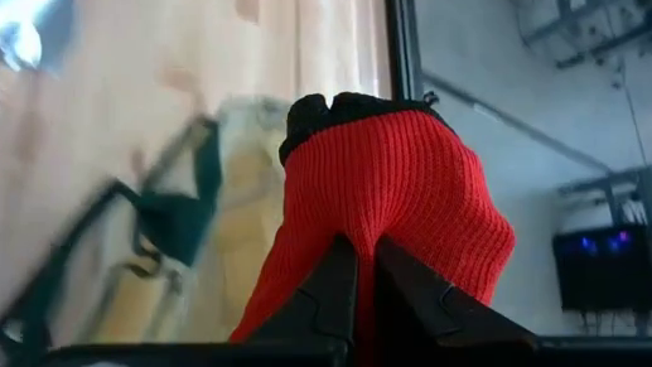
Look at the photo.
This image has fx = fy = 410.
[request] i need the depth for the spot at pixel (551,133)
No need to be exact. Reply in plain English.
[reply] Estimated at 2.8 m.
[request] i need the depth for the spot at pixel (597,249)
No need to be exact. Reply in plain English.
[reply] Estimated at 2.3 m.
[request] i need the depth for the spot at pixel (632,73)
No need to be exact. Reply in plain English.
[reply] Estimated at 4.1 m.
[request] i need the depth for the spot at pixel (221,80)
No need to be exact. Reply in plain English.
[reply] Estimated at 0.4 m.
